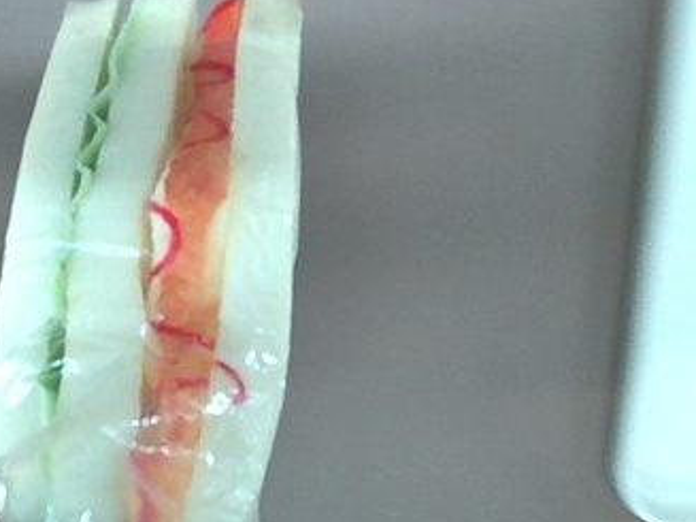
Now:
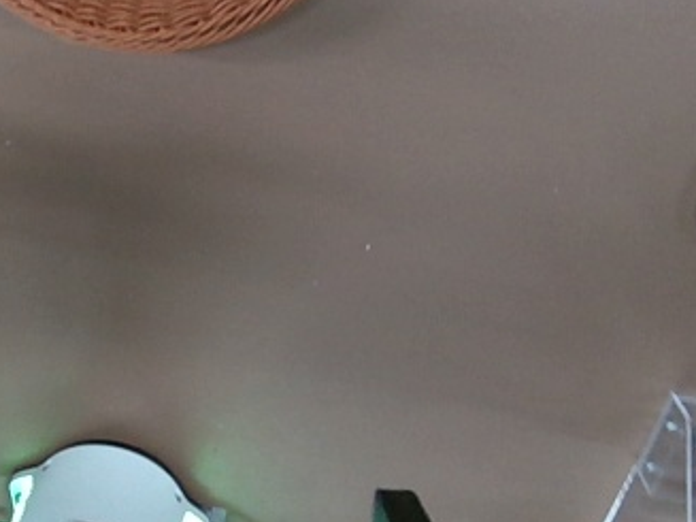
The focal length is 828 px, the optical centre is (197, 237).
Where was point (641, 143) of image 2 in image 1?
[484, 414]
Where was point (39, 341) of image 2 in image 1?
out of view
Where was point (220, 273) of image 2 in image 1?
out of view
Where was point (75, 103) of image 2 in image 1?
out of view
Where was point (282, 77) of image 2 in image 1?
out of view
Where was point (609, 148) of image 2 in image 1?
[439, 434]
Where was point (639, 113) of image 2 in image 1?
[462, 375]
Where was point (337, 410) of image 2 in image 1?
out of view
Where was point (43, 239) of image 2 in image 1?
out of view
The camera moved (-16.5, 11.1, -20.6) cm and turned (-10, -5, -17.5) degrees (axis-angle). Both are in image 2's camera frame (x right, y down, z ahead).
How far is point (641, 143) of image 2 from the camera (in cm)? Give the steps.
Same point in image 1: (484, 414)
Lens distortion: small
Corrected for the turn = (484, 414) rotated by (10, 5, 17.5) degrees = (511, 361)
Disparity in y = 361 - 143 = 218 px
Pixels from centre = 361 - 237 = 124 px
Depth = (focal length * move down - pixels from centre * move ahead) / disparity = (828 * 11.1 - 124 * (-20.6)) / 218 = (9190.8 - (-2554.4)) / 218 = 11745.2 / 218 = 53.9 cm
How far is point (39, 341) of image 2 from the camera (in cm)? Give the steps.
Same point in image 1: out of view, so can't triangulate
Estimated depth ~ 69.5 cm
